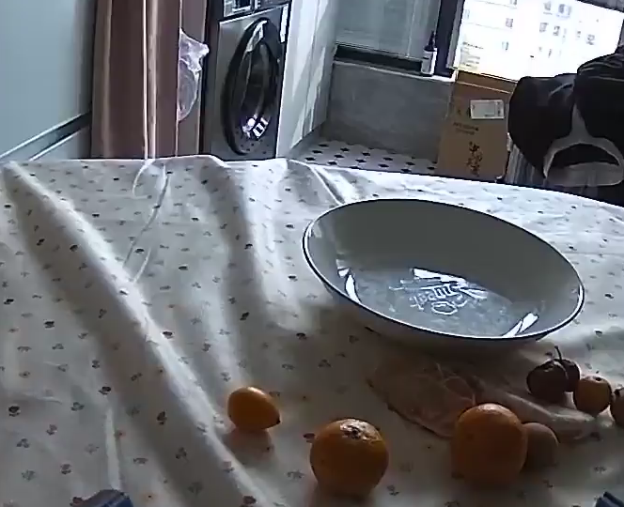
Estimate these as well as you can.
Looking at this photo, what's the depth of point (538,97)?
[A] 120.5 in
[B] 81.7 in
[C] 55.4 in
[C]
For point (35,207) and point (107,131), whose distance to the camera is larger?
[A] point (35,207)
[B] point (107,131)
[B]
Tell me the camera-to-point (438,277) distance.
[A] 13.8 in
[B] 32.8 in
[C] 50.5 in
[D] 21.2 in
[D]
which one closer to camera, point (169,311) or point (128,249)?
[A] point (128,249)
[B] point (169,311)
[B]
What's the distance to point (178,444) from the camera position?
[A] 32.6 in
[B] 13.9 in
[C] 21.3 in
[B]
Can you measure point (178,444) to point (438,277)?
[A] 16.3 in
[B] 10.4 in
[B]
